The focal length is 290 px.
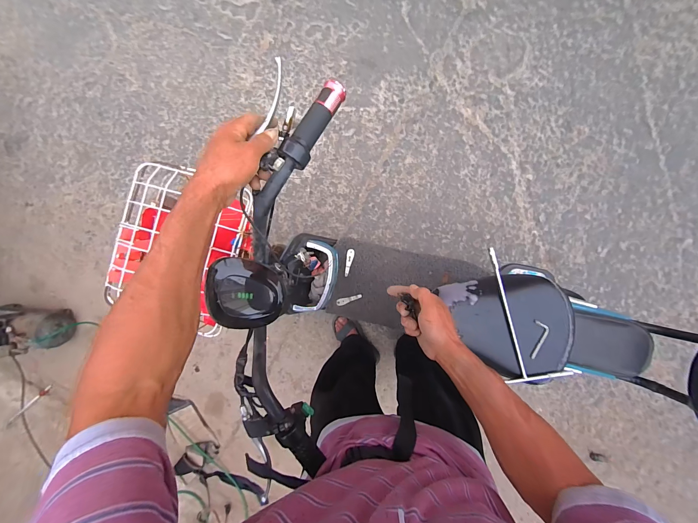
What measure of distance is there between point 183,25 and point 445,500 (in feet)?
6.899

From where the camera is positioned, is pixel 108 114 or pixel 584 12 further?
pixel 108 114

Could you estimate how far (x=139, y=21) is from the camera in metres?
1.550

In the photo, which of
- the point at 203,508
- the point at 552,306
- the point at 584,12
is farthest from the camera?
the point at 203,508

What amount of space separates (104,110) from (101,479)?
1972 mm

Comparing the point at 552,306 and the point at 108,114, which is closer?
the point at 552,306

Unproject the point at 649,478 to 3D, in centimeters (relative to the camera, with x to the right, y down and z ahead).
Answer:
(126.3, 91.3, 124.1)

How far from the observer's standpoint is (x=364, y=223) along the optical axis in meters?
1.365

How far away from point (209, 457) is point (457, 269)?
1482mm

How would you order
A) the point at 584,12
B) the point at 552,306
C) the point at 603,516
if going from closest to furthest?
the point at 603,516, the point at 552,306, the point at 584,12

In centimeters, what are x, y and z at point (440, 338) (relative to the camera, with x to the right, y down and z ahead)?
(13.6, 11.5, 44.1)

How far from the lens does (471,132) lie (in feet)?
4.216

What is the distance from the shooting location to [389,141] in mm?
1332

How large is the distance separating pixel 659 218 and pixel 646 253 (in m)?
0.152

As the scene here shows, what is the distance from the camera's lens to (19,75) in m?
1.594

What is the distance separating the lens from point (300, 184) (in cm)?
138.6

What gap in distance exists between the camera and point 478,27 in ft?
4.238

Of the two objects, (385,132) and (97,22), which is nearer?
(385,132)

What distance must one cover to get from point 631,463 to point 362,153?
69.54 inches

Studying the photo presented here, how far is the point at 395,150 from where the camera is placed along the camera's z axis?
4.349 ft

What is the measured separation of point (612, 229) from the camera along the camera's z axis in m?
1.198

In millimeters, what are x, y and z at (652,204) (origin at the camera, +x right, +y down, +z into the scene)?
(1232, -231, 1196)

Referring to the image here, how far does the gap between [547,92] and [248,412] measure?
5.179 ft
